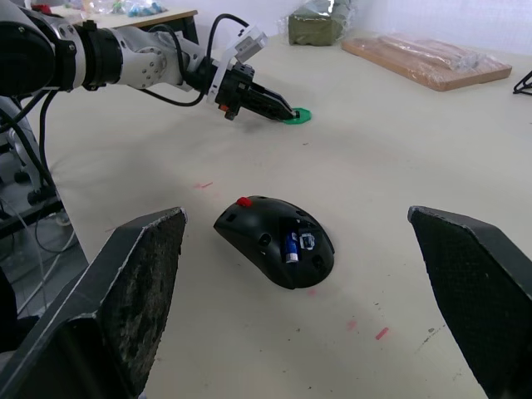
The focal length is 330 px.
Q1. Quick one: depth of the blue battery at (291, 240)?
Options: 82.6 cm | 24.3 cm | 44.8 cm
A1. 24.3 cm

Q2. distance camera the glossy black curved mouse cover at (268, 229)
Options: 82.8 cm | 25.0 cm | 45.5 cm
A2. 25.0 cm

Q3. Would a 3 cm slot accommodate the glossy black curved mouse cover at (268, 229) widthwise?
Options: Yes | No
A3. No

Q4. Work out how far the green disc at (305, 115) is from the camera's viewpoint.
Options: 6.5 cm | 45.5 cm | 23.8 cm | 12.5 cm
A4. 45.5 cm

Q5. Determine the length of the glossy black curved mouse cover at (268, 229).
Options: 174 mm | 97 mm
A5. 97 mm

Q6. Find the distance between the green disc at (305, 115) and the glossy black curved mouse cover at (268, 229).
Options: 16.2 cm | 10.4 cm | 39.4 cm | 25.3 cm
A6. 25.3 cm

